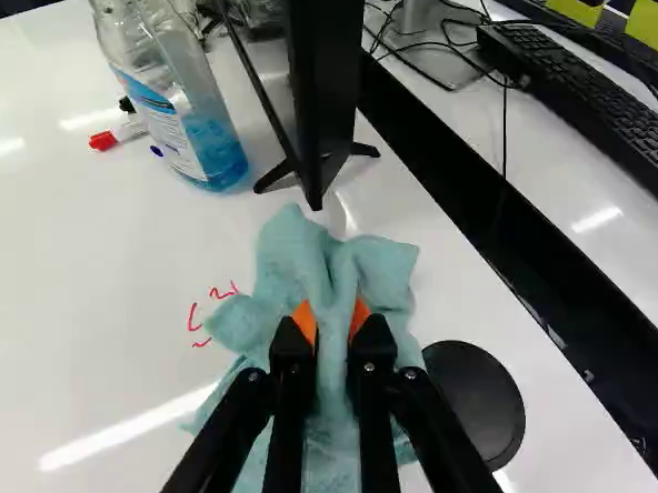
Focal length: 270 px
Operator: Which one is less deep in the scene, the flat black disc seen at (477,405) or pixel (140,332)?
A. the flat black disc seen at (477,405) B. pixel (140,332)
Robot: A. the flat black disc seen at (477,405)
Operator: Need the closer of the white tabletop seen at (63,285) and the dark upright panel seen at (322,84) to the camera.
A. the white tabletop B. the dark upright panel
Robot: B. the dark upright panel
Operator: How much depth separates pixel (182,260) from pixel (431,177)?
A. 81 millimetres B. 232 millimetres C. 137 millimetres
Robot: A. 81 millimetres
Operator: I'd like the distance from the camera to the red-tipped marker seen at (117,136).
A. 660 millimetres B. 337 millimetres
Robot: B. 337 millimetres
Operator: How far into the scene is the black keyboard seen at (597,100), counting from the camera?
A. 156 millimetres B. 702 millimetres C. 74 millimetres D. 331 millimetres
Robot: D. 331 millimetres
